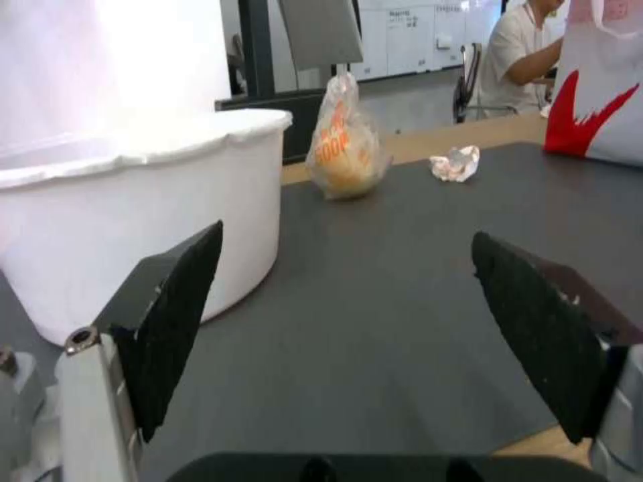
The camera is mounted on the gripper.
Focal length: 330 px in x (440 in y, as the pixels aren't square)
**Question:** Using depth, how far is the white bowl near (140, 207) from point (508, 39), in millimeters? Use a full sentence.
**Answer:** The vector from the white bowl near (140, 207) to point (508, 39) has a length of 2191 millimeters.

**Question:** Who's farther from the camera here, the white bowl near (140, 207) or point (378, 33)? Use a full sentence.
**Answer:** In this photo, of the white bowl near (140, 207) and point (378, 33), the more distant one is point (378, 33).

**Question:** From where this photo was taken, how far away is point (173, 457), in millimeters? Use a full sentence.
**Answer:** The camera is separated from point (173, 457) by 142 millimeters.

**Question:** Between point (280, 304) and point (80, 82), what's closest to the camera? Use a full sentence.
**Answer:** The nearer to the camera, of point (280, 304) and point (80, 82), is point (280, 304).

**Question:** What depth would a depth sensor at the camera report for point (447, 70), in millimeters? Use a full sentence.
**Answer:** The distance between the camera and point (447, 70) comes out to 3004 millimeters.

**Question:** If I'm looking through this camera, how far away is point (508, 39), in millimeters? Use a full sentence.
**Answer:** From the lens, point (508, 39) is about 1825 millimeters away.

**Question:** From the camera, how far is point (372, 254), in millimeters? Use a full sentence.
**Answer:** Point (372, 254) lies at roughly 275 millimeters from the camera.

